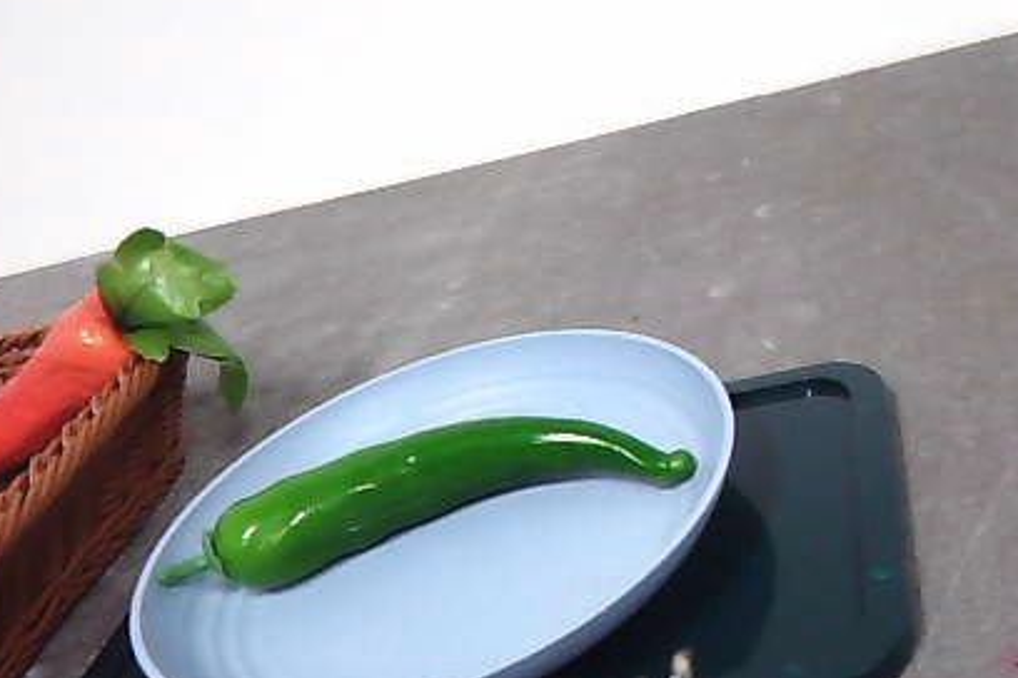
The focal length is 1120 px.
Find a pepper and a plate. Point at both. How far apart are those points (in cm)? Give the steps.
Pepper: pixel (333, 509), depth ≈ 37.4 cm
Plate: pixel (467, 606), depth ≈ 35.0 cm
Difference in the image plane ≈ 5.7 cm
Depth difference = 37.4 - 35.0 = 2.4 cm
Total distance = √(difference in the image plane² + depth difference²) = √(5.7² + 2.4²) = 6.2 cm
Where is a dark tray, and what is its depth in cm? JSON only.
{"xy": [794, 596], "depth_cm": 31.7}
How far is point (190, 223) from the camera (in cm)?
79.2
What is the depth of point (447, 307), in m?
0.567
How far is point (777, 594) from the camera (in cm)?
32.1
